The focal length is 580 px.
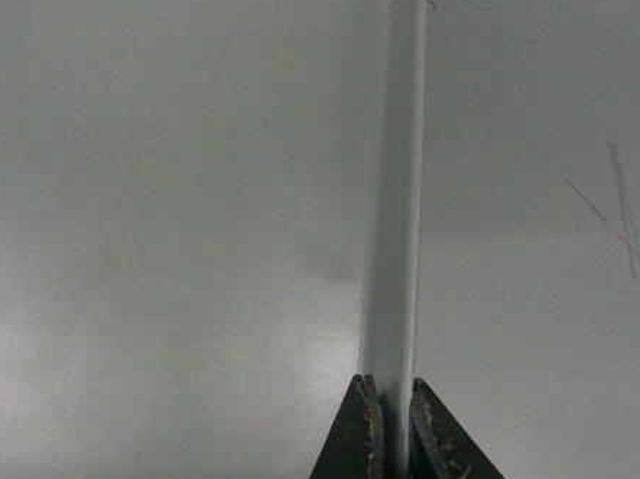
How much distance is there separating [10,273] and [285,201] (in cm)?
6.1

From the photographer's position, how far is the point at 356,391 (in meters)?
0.09

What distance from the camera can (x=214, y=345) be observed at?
11.4 centimetres

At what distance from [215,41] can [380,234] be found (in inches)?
2.51

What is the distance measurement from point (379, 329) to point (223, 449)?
3.7 centimetres

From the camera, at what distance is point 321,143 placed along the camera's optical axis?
129 millimetres

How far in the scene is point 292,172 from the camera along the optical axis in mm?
126

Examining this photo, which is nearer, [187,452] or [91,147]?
[187,452]

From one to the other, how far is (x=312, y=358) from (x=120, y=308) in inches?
1.61

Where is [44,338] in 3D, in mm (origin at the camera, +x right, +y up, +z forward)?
(-56, -20, 118)

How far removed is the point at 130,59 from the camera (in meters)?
0.14

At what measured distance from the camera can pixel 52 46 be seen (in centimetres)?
14.8

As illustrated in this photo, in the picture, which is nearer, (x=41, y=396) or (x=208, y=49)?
(x=41, y=396)

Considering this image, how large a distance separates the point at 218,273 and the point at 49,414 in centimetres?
4.3

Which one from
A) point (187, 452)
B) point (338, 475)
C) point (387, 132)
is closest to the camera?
point (338, 475)

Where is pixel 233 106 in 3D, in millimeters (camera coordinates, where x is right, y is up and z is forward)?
(-20, 30, 134)

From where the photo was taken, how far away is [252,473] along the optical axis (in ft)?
0.35

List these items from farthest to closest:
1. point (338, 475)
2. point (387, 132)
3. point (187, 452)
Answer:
point (387, 132) > point (187, 452) > point (338, 475)

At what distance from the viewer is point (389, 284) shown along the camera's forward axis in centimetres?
10.8

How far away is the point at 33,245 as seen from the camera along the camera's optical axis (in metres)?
0.12

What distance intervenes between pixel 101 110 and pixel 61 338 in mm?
55

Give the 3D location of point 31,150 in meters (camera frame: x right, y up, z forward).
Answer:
(-0.067, 0.021, 0.136)
